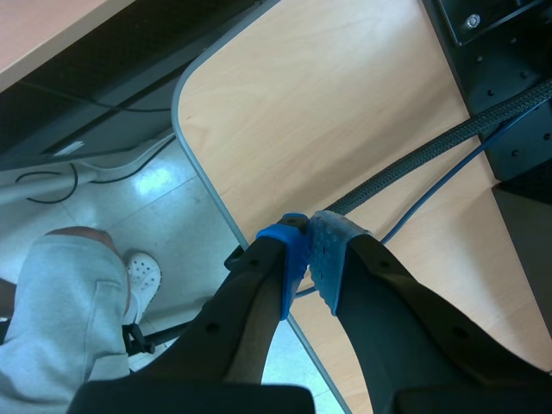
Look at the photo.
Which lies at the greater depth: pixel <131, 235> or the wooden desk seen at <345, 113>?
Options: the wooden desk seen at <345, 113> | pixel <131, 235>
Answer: pixel <131, 235>
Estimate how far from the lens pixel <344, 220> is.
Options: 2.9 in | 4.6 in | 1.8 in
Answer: 4.6 in
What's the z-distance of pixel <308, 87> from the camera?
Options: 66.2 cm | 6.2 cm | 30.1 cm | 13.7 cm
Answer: 30.1 cm
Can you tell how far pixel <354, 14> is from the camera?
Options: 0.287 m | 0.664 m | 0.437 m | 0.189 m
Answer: 0.287 m
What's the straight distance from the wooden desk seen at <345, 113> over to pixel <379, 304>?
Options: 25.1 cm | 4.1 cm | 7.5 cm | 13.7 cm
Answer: 25.1 cm
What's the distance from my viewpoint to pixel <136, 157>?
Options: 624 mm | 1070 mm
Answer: 1070 mm
